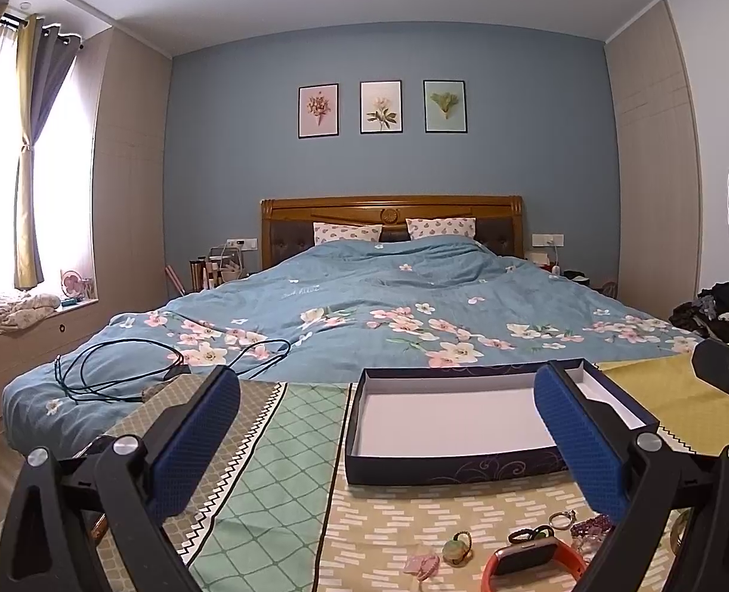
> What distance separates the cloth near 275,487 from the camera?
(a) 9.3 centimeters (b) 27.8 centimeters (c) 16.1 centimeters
b
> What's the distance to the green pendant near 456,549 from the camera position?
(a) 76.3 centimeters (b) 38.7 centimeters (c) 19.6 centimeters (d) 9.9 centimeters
c
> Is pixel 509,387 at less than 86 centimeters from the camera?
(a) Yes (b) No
a
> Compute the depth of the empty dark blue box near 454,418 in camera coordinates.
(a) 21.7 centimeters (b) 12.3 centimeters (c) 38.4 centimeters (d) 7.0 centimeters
c
